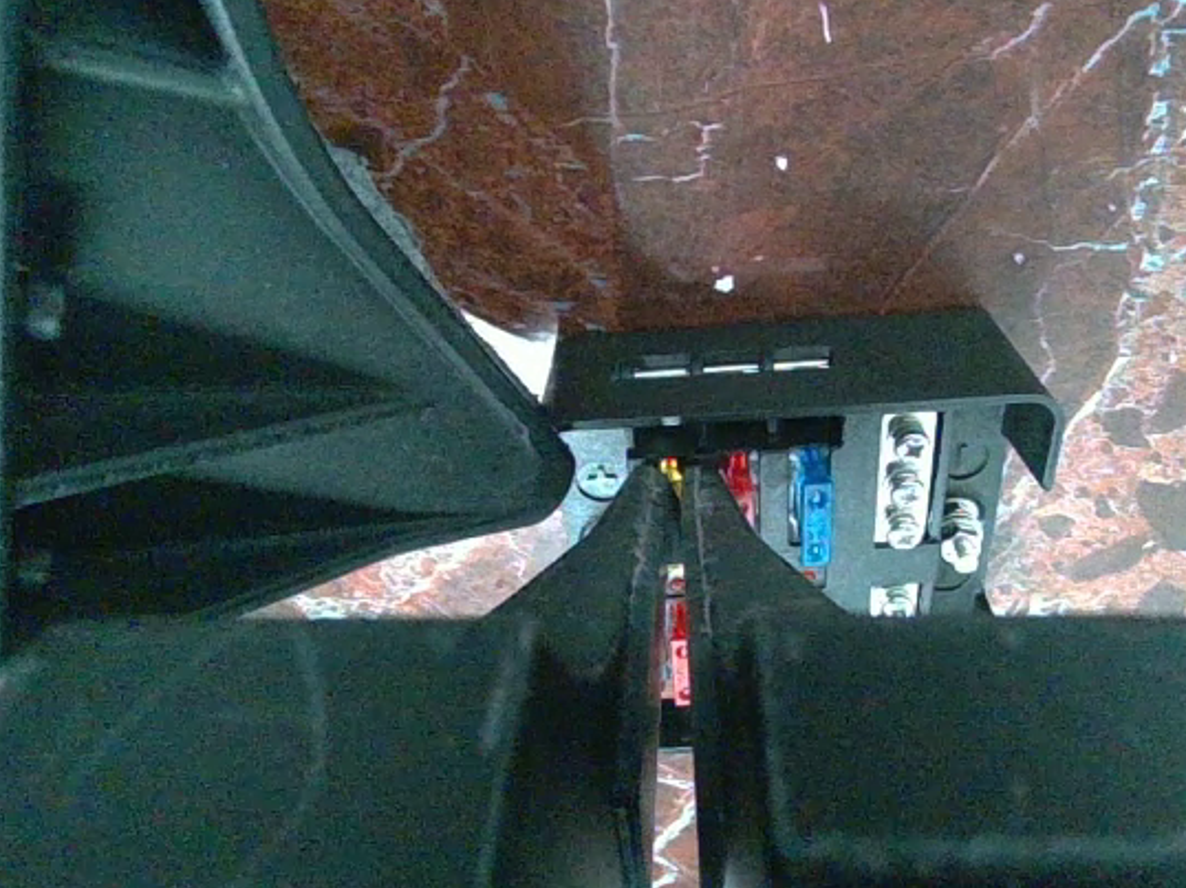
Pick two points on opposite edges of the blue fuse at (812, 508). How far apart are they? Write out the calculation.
Actual size ~ 2.2 cm
Edges: (812, 448), (812, 567)
Size in pixels = 567 - 448 = 119 px
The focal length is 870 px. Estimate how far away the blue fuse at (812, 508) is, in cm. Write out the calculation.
Depth = focal length * actual size / size in pixels = 870 * 2.2 / 119 = 16.1 cm
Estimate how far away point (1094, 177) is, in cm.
15.2
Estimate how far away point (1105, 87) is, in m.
0.144
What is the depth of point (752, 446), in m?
0.151
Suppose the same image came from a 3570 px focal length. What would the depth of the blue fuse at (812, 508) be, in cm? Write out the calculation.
Depth = focal length * actual size / size in pixels = 3570 * 2.2 / 119 = 66.0 cm
